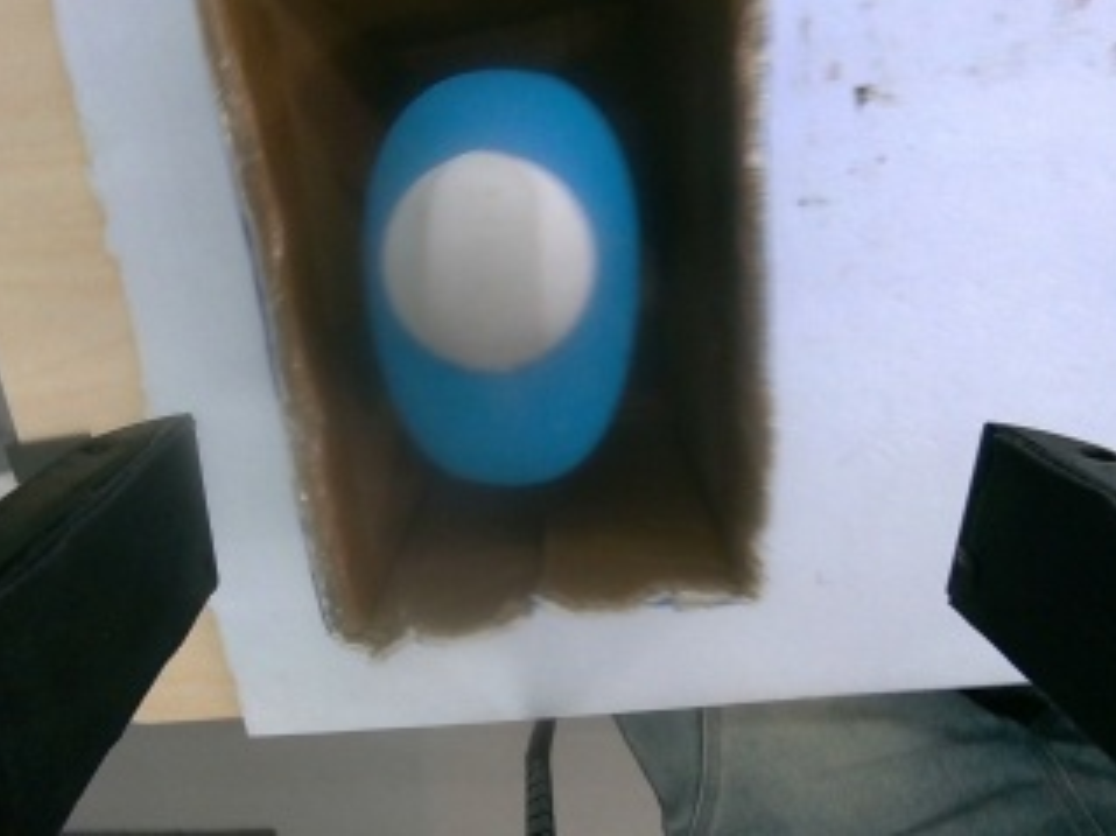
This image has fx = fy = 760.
1. Does the width of the white cap located at [491, 246] exceed 81 millimeters?
no
2. how far away is the white cap located at [491, 246] from the camera in this shot
A rough figure will do.
113 millimeters
